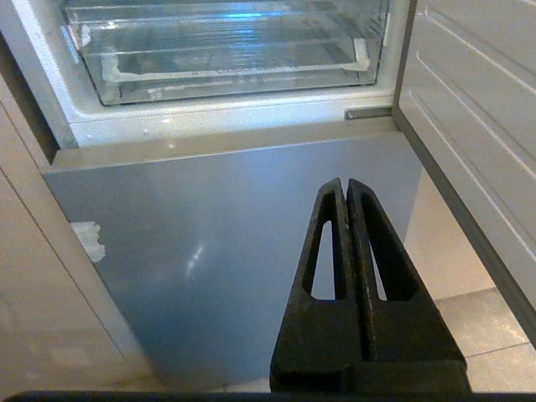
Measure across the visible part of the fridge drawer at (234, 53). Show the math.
Physical span ≈ 44.4 cm
Endpoints: (78, 53), (380, 53)
Span in the image = 380 - 78 = 302 px
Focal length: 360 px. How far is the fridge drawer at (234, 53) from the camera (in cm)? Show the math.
Distance = focal length × physical span / span in the image = 360 × 44.4 / 302 = 52.9 cm
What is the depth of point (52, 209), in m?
0.604
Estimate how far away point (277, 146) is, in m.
0.542
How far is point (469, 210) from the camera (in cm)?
36.7
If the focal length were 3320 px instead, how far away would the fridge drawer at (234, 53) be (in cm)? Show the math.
Distance = focal length × physical span / span in the image = 3320 × 44.4 / 302 = 488.1 cm
